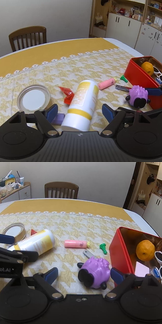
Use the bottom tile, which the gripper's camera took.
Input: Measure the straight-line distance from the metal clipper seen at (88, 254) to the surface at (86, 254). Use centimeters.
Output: 0.5 centimeters
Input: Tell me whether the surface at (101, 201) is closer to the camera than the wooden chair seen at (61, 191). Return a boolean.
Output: false
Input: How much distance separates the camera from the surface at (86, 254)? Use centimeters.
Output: 20.6 centimeters
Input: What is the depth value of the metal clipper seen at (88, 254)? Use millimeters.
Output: 207 millimeters
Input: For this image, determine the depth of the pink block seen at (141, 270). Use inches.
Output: 6.6 inches
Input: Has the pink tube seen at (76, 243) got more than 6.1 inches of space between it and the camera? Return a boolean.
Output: true
